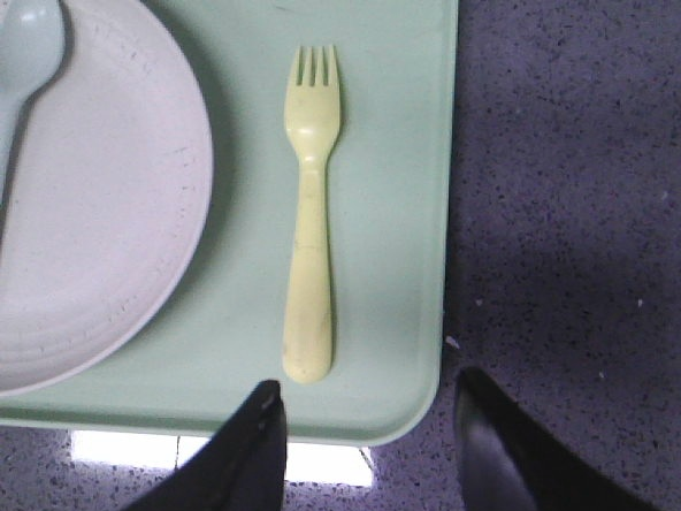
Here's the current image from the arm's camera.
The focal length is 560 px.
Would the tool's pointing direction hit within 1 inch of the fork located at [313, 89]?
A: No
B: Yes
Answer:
A
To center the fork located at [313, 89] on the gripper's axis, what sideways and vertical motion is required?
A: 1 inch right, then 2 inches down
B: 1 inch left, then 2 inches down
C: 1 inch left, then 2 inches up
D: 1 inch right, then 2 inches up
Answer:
C
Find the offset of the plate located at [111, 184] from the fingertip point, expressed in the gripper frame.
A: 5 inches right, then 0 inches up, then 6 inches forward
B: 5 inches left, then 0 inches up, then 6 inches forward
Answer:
B
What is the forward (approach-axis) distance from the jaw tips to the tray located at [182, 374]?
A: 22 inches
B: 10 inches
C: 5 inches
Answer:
C
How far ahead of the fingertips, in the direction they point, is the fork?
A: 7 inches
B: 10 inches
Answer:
A
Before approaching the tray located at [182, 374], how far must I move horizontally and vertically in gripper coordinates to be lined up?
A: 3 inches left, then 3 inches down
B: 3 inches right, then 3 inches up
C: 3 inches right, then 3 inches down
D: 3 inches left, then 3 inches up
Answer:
A
